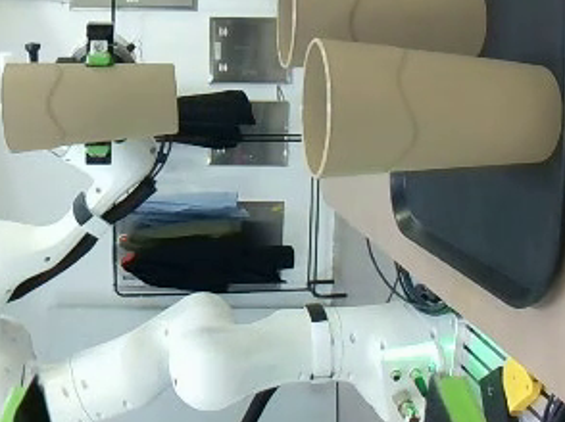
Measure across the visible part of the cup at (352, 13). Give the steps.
Real size ~ 16.7 cm
Endpoints: (277, 13), (485, 13)
Apparent size = 485 - 277 = 208 px
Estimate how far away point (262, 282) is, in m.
4.061
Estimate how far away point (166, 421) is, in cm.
440.1
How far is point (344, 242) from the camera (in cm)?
405.8
